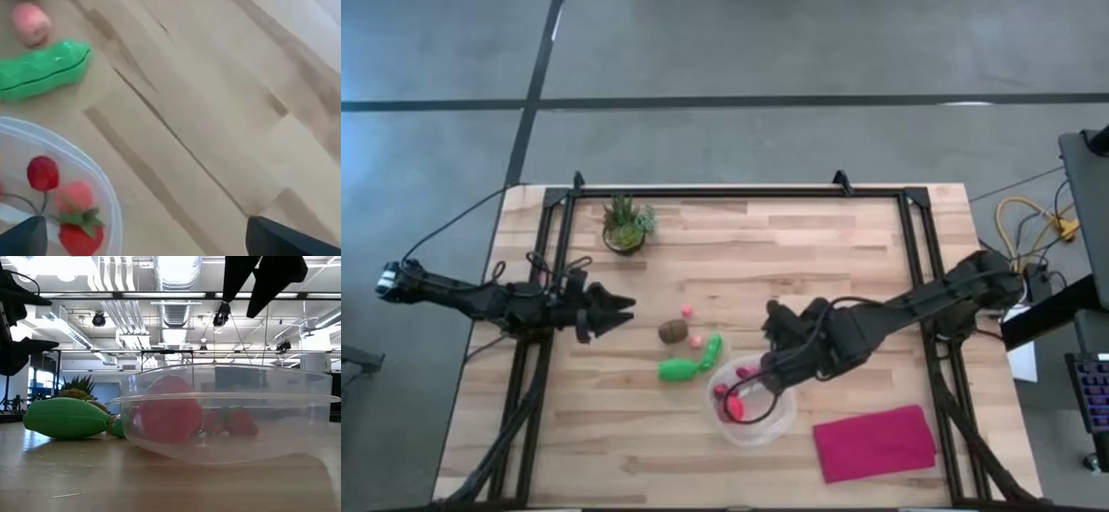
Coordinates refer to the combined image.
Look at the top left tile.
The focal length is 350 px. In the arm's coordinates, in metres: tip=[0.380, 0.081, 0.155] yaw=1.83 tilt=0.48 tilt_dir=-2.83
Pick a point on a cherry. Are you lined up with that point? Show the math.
Cherry: pixel (41, 173)
Where the gripper would land: (143, 222)
Gap right in the picture ≈ -0.075 m
Gap up in the picture ≈ 0.036 m
Picture right, in the arm's axes = (cos(yaw), sin(yaw)) = (cos(1.83), sin(1.83)) = (-0.256, 0.967)
Picture up, in the arm's axes = (-sin(yaw), cos(yaw)) = (-0.967, -0.256)
Move = gap right * picture right + gap up * picture up = -0.075 * (-0.256, 0.967) + 0.036 * (-0.967, -0.256) = (-0.016, -0.082) m
Goal = tip + move = (0.380, 0.081) + (-0.016, -0.082) = (0.364, -0.001) m
Distance to move = sqrt((-0.016)^2 + (-0.082)^2) = 0.084 m
Lined up (within 0.02 m)? 0.084 >= 0.02, so no
